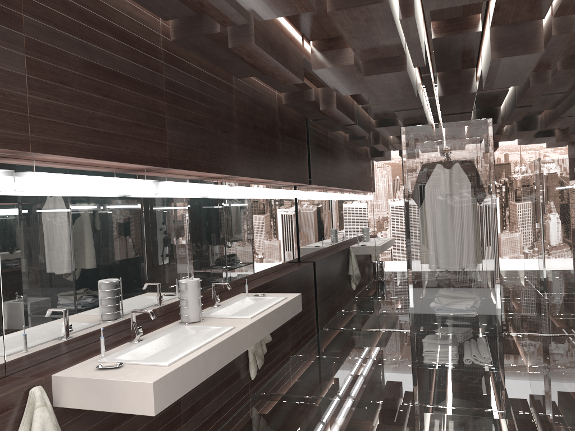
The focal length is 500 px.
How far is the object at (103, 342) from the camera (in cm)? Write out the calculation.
Endpoints: (102, 327), (103, 357)
Physical size ≈ 13.7 cm
Size in pixels = √((103 − 102)² + (357 − 327)²) = 30 px
Distance from the camera = focal length × physical size ÷ size in pixels = 500 × 13.7 ÷ 30 = 228.3 cm
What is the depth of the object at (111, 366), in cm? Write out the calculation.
Endpoints: (96, 366), (122, 365)
Physical size ≈ 11.1 cm
Size in pixels = √((122 − 96)² + (366 − 365)²) = 26 px
Distance from the camera = focal length × physical size ÷ size in pixels = 500 × 11.1 ÷ 26 = 213.5 cm
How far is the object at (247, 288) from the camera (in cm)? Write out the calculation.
Endpoints: (246, 279), (247, 296)
Physical size ≈ 13.1 cm
Size in pixels = √((247 − 246)² + (296 − 279)²) = 17 px
Distance from the camera = focal length × physical size ÷ size in pixels = 500 × 13.1 ÷ 17 = 385.3 cm
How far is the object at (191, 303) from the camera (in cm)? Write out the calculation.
Endpoints: (189, 278), (190, 323)
Physical size ≈ 26.9 cm
Size in pixels = √((190 − 189)² + (323 − 278)²) = 45 px
Distance from the camera = focal length × physical size ÷ size in pixels = 500 × 26.9 ÷ 45 = 298.9 cm
